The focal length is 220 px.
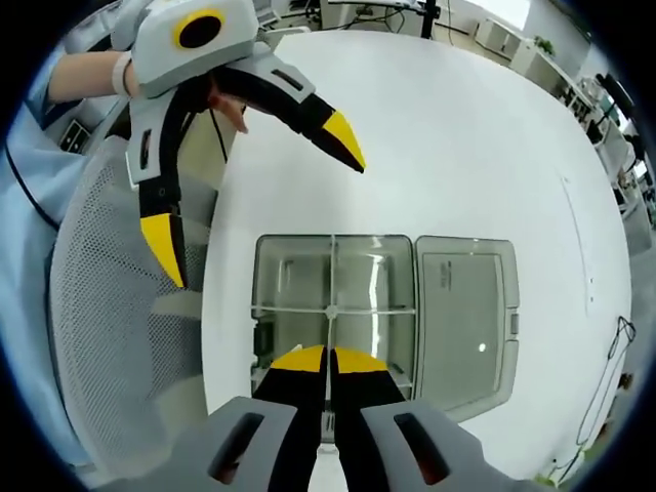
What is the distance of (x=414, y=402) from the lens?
54 millimetres

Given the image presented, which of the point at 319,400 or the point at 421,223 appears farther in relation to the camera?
the point at 421,223

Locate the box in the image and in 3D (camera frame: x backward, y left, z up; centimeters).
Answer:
(292, 339), at (-17.9, 3.2, -7.9)

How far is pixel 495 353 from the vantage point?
14.0 centimetres

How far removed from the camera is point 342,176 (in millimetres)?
219

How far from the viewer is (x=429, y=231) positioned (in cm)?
19.8

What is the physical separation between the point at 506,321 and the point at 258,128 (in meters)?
0.365

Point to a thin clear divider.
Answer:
[331, 277]

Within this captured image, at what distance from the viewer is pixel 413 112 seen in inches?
9.56

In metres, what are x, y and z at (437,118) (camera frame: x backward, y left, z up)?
(-0.239, -0.154, 0.189)

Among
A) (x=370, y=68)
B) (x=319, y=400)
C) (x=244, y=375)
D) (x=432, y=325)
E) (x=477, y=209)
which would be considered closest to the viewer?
(x=319, y=400)

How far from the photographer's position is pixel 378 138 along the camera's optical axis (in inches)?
9.09

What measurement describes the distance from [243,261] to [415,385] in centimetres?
18.7

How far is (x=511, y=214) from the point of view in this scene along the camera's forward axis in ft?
0.640

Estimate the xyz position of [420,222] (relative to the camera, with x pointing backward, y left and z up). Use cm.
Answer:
(-20.0, -9.1, 2.8)

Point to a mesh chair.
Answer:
[123,339]

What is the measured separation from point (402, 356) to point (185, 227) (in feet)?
0.850

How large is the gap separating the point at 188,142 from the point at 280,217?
1.567 meters

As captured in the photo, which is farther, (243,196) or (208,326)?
(243,196)

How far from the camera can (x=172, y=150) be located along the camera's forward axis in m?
0.095
